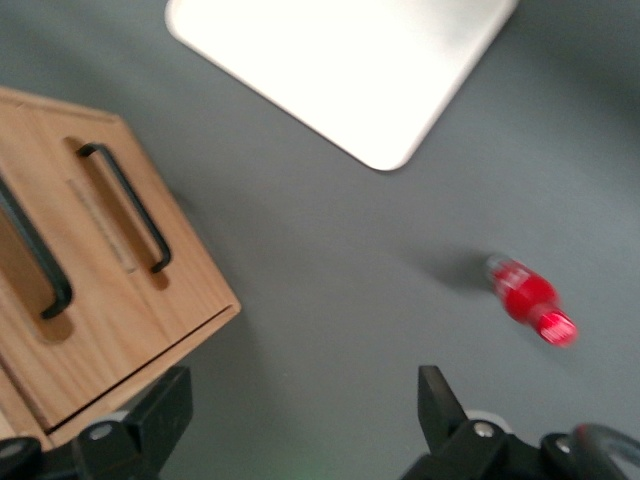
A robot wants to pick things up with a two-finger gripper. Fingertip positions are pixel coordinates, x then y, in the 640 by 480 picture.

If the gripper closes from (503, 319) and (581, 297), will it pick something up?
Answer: Yes

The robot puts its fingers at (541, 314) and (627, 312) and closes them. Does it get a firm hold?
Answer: No

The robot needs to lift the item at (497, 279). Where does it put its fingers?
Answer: [[517, 328], [563, 295]]

